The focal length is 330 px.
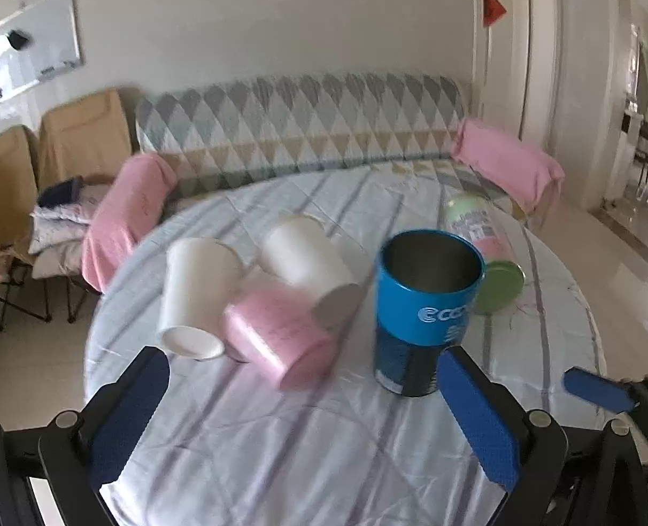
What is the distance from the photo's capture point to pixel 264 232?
1.313ft

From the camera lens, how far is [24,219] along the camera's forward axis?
1.100 m

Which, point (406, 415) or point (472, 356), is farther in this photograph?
point (472, 356)

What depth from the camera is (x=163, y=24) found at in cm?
101.1

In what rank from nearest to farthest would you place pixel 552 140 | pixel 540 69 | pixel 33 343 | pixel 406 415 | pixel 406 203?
pixel 406 415 → pixel 406 203 → pixel 33 343 → pixel 540 69 → pixel 552 140

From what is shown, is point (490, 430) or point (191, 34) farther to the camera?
point (191, 34)

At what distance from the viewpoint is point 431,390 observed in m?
0.221

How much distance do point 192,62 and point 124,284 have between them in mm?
1273

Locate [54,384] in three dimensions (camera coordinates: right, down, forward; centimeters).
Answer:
(-107.0, 50.5, 92.5)

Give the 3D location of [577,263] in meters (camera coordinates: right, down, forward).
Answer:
(1.458, 0.016, 1.475)

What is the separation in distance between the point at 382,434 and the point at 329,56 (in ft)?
5.115

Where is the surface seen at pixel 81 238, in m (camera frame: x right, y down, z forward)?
(-0.902, -0.086, 0.987)

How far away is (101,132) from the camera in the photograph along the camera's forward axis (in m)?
1.113

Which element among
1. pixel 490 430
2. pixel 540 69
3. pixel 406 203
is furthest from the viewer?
pixel 540 69

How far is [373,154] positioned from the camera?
1420 millimetres

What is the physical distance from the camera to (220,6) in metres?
1.047

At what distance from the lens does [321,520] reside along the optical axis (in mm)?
154

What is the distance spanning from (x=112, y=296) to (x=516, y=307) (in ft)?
1.409

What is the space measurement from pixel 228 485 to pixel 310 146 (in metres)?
1.326

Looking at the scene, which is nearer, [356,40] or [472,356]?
[472,356]

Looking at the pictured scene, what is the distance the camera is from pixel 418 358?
0.195 m

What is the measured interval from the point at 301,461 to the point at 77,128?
1.570 m

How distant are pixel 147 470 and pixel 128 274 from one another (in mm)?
241
